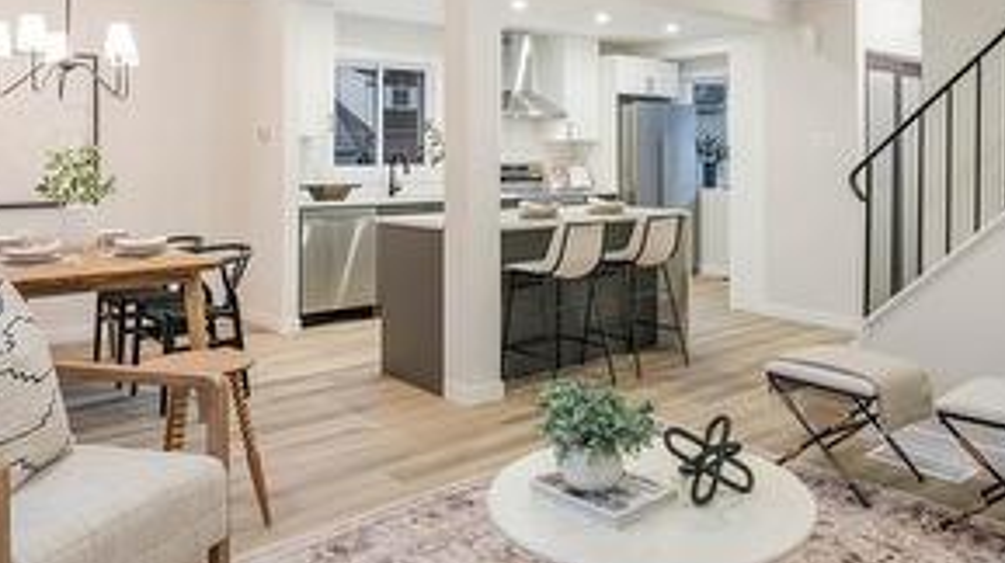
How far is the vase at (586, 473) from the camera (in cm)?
211.5
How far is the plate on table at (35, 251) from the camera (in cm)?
405.3
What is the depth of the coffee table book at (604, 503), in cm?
209.2
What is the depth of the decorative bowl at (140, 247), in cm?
435.9
